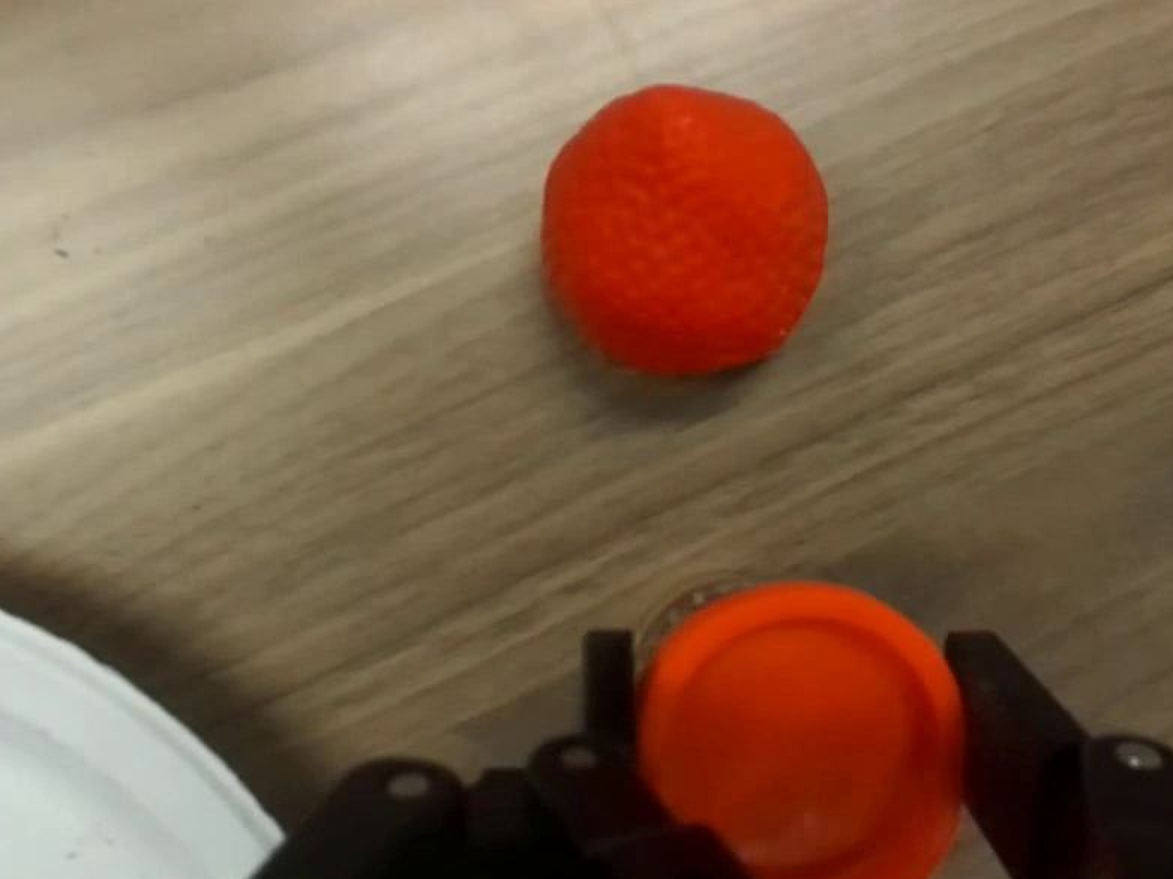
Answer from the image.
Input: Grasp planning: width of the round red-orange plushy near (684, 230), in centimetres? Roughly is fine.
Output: 4 cm.
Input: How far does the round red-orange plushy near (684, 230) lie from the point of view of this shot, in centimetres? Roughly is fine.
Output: 16 cm.
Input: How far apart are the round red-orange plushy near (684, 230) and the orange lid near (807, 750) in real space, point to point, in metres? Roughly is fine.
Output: 0.08 m.
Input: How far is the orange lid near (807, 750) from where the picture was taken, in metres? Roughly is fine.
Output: 0.16 m.
